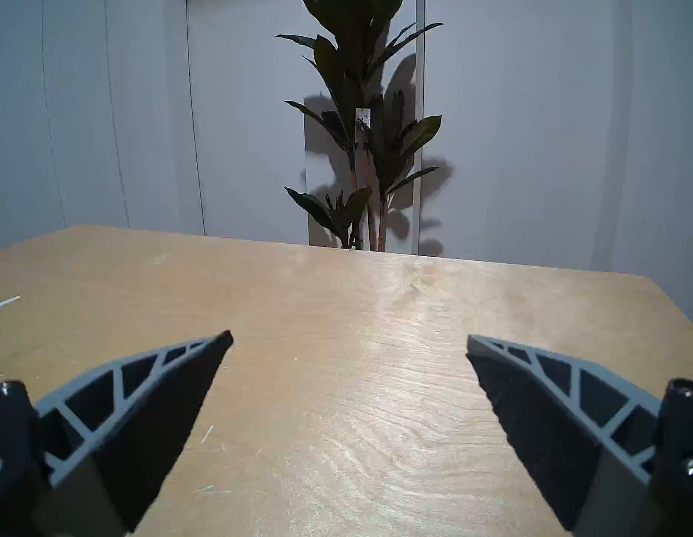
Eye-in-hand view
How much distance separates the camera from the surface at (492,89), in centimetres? 141.2cm.
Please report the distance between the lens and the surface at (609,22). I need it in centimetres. 115.4cm or so.
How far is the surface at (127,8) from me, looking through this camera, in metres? Approximately 1.618m.
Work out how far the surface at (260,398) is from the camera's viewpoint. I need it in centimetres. Roughly 28.3cm from the viewpoint.
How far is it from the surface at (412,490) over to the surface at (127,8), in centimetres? They're about 240.0cm apart.
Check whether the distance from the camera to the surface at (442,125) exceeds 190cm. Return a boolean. false
